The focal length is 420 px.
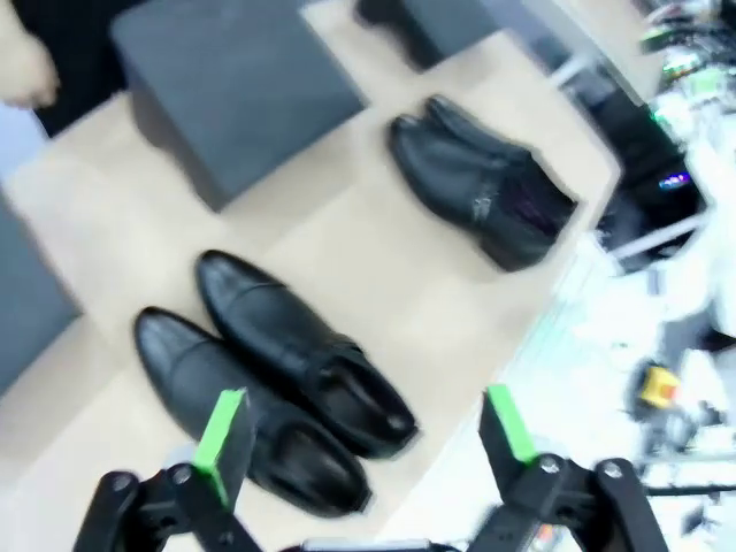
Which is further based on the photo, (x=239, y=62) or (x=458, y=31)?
(x=458, y=31)

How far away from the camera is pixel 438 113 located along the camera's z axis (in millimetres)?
545

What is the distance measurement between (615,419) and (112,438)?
3.012 feet

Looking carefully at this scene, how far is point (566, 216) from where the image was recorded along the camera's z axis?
1.675 ft

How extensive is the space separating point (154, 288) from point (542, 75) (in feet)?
2.714

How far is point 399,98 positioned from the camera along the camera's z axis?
57.7 cm

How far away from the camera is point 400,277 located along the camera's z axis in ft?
1.629

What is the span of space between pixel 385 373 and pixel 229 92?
34.5 centimetres

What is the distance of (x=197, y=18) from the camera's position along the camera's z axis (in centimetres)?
36.4

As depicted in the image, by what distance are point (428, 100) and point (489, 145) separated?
117mm

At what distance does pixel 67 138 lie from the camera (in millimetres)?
385

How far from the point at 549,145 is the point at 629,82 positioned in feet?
3.175

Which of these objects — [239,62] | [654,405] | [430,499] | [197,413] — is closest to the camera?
[197,413]

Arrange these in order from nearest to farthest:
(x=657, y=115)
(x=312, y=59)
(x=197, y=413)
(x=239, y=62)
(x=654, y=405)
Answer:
(x=197, y=413) → (x=239, y=62) → (x=312, y=59) → (x=654, y=405) → (x=657, y=115)

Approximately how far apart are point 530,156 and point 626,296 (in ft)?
1.324

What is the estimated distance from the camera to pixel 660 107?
1.238m

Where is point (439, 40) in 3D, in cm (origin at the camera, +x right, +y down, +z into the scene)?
(11.0, -36.6, 55.4)

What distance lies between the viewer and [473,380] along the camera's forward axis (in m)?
0.497

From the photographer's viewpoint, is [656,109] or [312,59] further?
[656,109]

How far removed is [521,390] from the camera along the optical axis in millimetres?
694

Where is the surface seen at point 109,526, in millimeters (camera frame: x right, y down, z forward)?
(-62, 58, 74)

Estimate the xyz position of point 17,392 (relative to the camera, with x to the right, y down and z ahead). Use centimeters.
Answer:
(-34.7, 11.0, 29.8)
